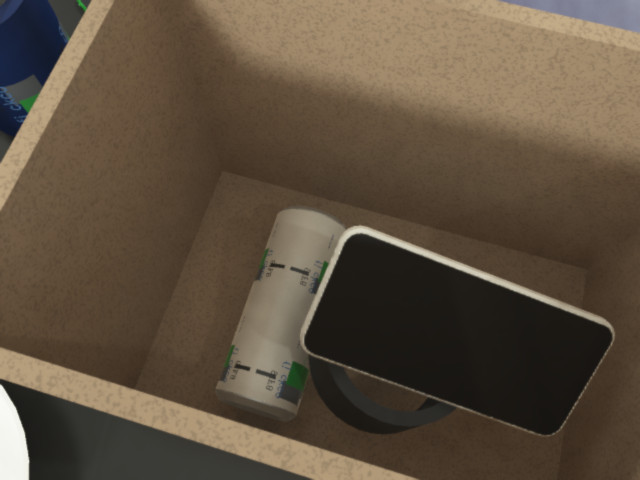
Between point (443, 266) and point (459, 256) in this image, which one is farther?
point (459, 256)

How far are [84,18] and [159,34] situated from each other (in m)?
0.056

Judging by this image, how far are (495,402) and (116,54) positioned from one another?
0.256m

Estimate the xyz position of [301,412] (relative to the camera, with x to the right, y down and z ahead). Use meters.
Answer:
(-0.012, 0.115, 0.399)

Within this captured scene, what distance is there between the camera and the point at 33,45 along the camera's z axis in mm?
402

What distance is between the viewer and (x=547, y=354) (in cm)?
31.3

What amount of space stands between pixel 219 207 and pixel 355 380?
16.3 centimetres

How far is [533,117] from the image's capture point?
0.298 metres

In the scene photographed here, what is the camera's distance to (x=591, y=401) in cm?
36.5

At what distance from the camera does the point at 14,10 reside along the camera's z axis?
14.76 inches

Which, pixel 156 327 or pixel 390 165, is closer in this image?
pixel 390 165

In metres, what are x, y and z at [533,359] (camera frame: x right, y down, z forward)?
(0.112, 0.062, 0.313)

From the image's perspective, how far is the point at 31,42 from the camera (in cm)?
39.9

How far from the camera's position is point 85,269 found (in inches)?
11.42

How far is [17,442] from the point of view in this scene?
0.370m

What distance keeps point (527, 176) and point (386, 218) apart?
126mm

